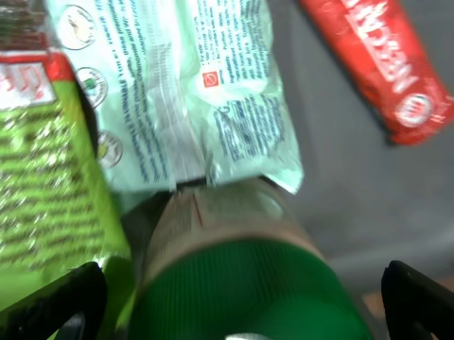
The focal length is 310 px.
Which direction, as seen by the camera, would carry the packet at pixel [31, 225] away from the red sachet at pixel [365, 28] rather than toward it: right or left? Answer: left
If this photo were printed on thin paper and viewed from the front, which side would the red sachet at pixel [365, 28] be on, right or left? Answer: right
Starting from the middle of the photo, should the arm slide right or left to touch the packet at pixel [31, 225]? Answer: left
